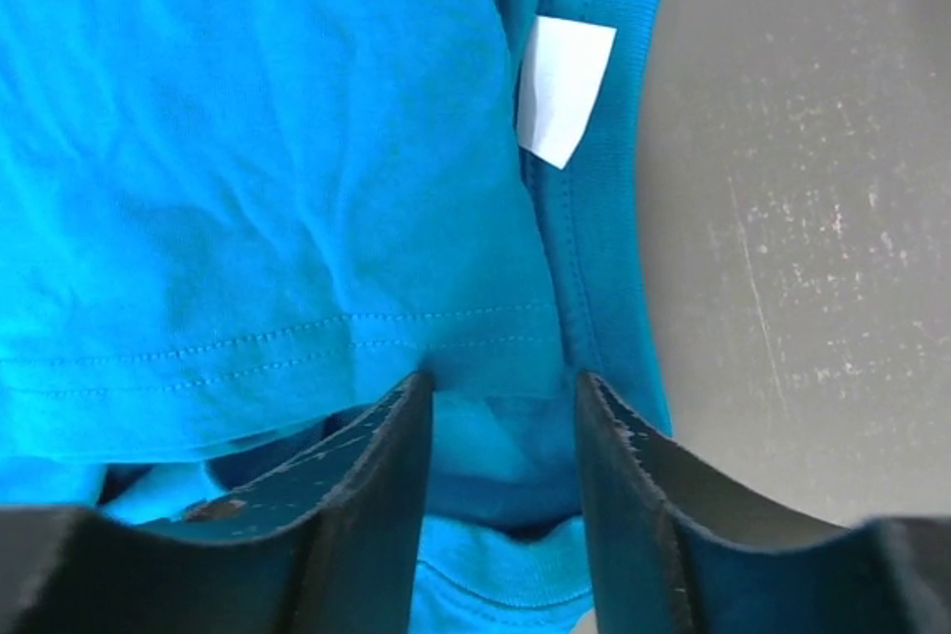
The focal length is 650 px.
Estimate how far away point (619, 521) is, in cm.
9.2
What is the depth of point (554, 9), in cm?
12.4
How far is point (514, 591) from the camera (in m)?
0.15
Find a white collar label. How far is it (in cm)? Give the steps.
Pixel: (564, 89)
Endpoints: (541, 159), (575, 22)
Span in pixels = √((575 − 541)² + (159 − 22)²) = 141 px
Actual span ≈ 2.7 cm
Depth = focal length × actual span / span in pixels = 650 × 2.7 / 141 = 12.4 cm
